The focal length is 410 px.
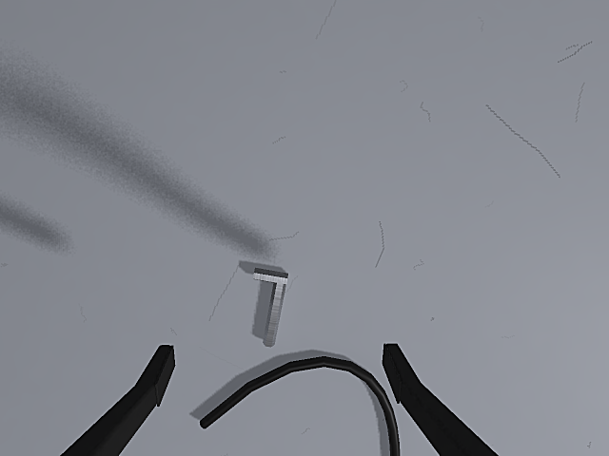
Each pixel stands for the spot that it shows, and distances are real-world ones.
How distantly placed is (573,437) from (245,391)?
18.8cm

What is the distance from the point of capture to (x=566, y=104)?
0.596 ft

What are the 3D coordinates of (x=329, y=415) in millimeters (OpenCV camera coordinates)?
(14, 106, 231)

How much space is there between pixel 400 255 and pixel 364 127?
0.064 meters

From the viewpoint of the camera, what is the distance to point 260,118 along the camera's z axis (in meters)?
0.182

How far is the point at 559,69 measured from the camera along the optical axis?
0.581 ft

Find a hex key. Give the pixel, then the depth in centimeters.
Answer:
(274, 301), 20.3 centimeters

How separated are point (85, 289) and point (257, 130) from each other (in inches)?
4.73

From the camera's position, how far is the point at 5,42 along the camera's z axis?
0.171m

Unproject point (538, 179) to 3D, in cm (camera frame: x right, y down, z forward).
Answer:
(10.7, -2.3, 19.1)

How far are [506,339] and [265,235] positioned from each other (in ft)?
0.452

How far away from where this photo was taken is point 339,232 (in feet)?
0.651

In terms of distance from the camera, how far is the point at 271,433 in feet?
0.770

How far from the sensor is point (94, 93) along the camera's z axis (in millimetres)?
178

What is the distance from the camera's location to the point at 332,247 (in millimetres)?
201
